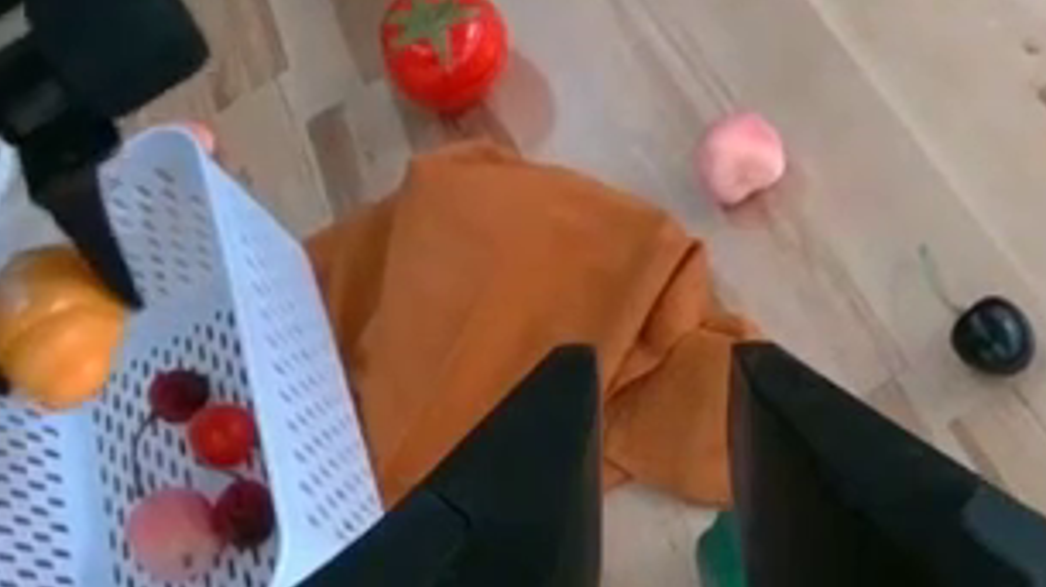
**Question:** Should I advise someone starting from the red tomato near (447, 39) to search to the left in the image for the orange toy fruit near (56, 317)?
**Answer:** yes

**Question:** If a gripper meant to grasp the rightmost of the red cherry near (248, 537) or the orange toy fruit near (56, 317) in the image slipped onto the other one, which did it end up grasping?
**Answer:** the orange toy fruit

**Question:** In the image, which direction should the red tomato near (447, 39) be nudged to increase its distance from the red cherry near (248, 537), left or right?
**Answer:** right

**Question:** If you slide a sheet of paper down over the printed photo from its top edge, which of the red tomato near (447, 39) or the orange toy fruit near (56, 317) gets hidden first?
**Answer:** the red tomato

